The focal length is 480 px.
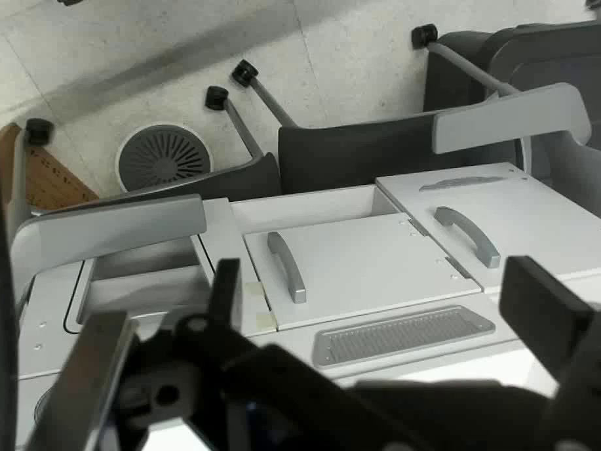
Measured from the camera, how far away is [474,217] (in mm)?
698

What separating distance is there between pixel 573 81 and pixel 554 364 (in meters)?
1.198

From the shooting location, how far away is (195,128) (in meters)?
1.188

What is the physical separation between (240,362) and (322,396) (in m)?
0.020

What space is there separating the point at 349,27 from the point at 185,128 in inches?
18.57

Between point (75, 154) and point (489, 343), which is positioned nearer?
point (489, 343)

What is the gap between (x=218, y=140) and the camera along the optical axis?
1221 mm

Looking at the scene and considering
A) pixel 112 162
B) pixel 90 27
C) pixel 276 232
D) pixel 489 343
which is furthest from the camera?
pixel 112 162

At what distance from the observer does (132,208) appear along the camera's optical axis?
1.776ft

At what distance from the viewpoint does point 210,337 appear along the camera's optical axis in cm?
10.9

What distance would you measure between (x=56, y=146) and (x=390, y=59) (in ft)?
2.796

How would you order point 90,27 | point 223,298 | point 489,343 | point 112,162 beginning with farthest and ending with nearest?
point 112,162 > point 90,27 > point 489,343 > point 223,298

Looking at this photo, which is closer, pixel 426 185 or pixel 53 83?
pixel 426 185

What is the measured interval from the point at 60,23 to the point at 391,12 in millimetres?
759

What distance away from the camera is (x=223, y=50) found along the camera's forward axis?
1121mm

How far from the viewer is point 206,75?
3.724 feet

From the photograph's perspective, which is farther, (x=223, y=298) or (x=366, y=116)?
(x=366, y=116)

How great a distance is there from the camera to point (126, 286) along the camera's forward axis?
581 millimetres

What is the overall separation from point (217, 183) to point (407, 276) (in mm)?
341

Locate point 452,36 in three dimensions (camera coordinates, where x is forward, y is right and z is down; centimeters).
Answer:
(122.8, 38.3, -47.9)

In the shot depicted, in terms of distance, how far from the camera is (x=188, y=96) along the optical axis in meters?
1.148

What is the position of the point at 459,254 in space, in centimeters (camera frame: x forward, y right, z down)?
(61.8, 20.2, 3.6)

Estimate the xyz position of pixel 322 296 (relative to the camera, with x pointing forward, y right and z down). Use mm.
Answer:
(551, 25, 82)
